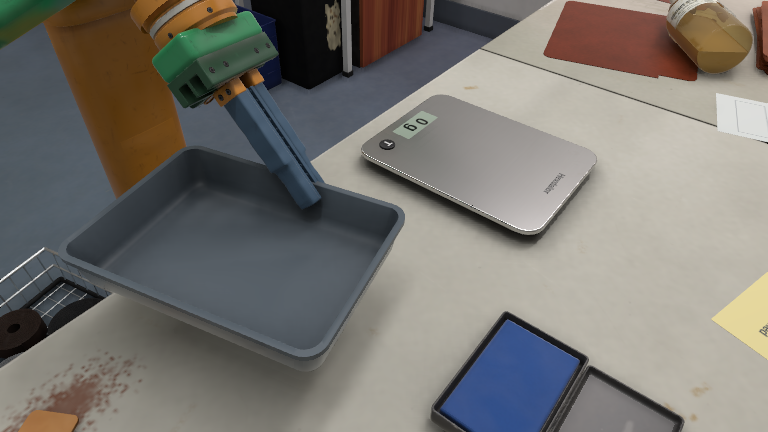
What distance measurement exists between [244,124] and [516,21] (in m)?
2.37

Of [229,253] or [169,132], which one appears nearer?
[229,253]

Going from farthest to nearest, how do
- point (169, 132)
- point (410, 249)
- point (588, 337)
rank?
point (169, 132), point (410, 249), point (588, 337)

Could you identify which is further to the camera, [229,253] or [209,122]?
[209,122]

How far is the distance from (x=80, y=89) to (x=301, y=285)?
609 mm

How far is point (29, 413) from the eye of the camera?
37.9 centimetres

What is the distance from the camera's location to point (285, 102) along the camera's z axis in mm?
2140

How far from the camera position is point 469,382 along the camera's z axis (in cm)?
38.8

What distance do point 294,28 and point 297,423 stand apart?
192.1 cm

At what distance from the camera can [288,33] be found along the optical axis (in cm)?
210.3

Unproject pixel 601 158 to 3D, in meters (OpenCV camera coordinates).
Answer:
(0.252, -0.067, 0.620)

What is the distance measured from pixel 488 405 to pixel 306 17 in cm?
190.1

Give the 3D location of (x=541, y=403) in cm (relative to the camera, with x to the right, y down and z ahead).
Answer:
(11.1, 13.2, 37.7)

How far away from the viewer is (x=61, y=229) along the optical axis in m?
1.58

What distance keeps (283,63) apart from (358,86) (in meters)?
0.32

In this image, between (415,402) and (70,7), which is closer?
(415,402)

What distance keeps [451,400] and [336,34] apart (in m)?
2.03

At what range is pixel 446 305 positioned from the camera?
457mm

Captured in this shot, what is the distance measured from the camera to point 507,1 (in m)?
2.48

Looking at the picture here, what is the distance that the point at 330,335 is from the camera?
317 mm

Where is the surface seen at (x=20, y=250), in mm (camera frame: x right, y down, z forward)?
(-1029, 98, 1516)

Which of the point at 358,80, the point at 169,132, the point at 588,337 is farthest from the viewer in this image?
the point at 358,80

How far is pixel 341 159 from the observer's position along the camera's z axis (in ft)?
2.00
